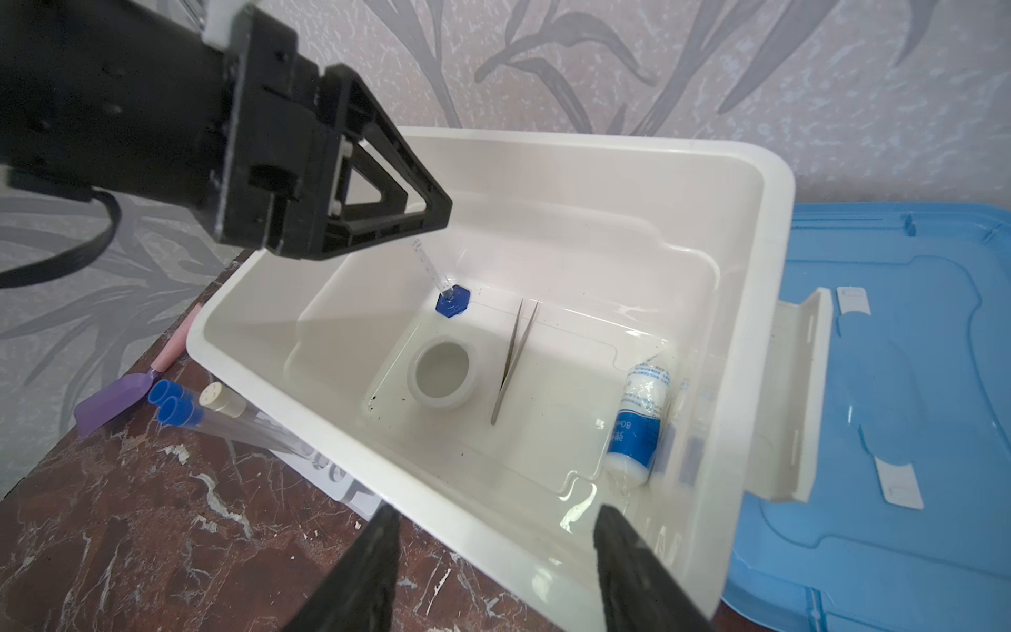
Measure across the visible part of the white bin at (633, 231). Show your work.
Real span ~ 24.6 cm
Edge pixels: (444, 542), (515, 132)
Span in pixels = sqrt((515 - 444)**2 + (542 - 132)**2) = 416 px
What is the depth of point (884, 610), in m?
0.206
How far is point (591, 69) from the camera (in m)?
0.376
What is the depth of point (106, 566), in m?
0.366
